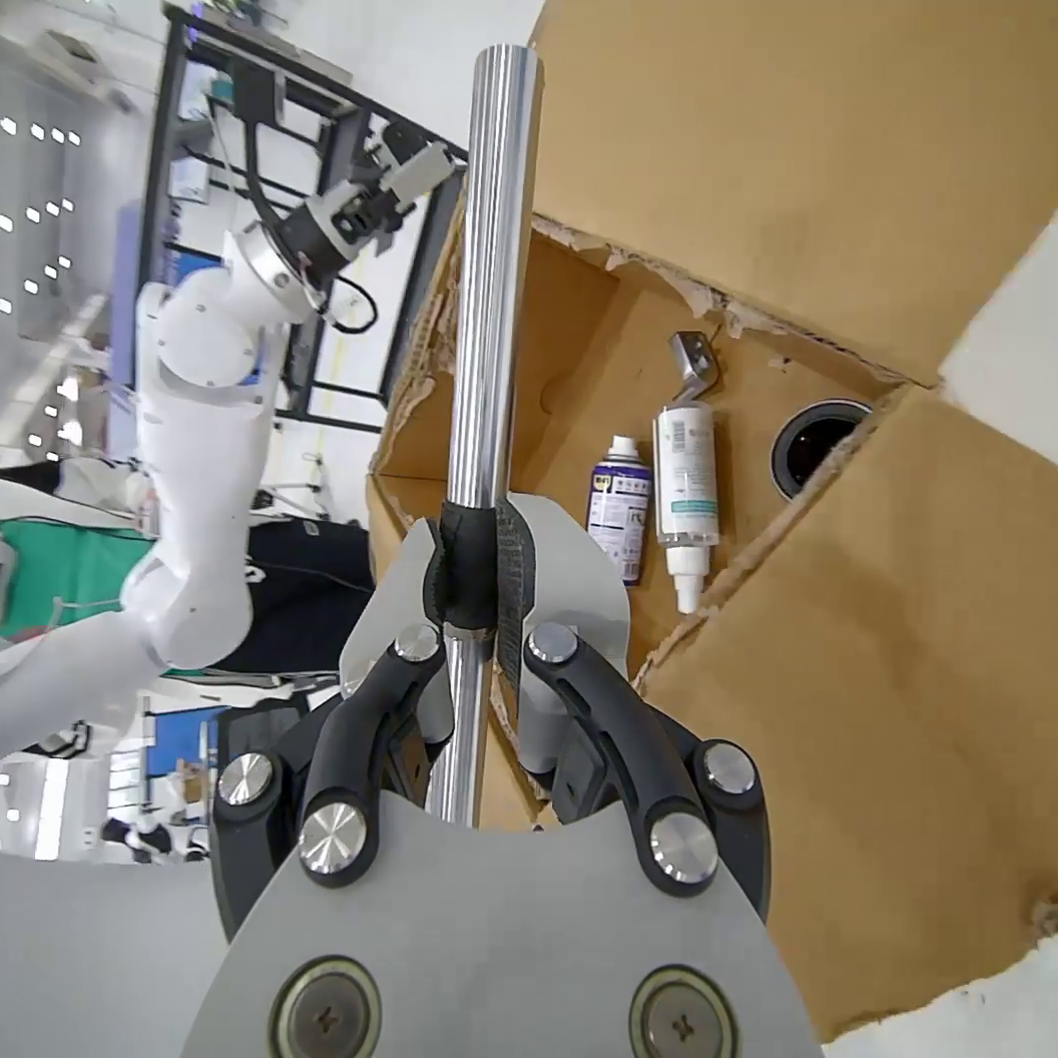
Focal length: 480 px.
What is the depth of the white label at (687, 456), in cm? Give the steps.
Real size ≈ 8.3 cm
Edges: (687, 408), (687, 532)
Size in pixels = 532 − 408 = 124 px
Distance = focal length × real size ÷ size in pixels = 480 × 8.3 ÷ 124 = 32.1 cm
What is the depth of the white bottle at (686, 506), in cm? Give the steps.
Real size ≈ 3.9 cm
Edges: (656, 509), (717, 505)
Size in pixels = √((717 − 656)² + (509 − 505)²) = 61 px
Distance = focal length × real size ÷ size in pixels = 480 × 3.9 ÷ 61 = 30.7 cm
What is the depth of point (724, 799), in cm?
6.6
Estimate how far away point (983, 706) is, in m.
0.110
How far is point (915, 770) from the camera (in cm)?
12.2
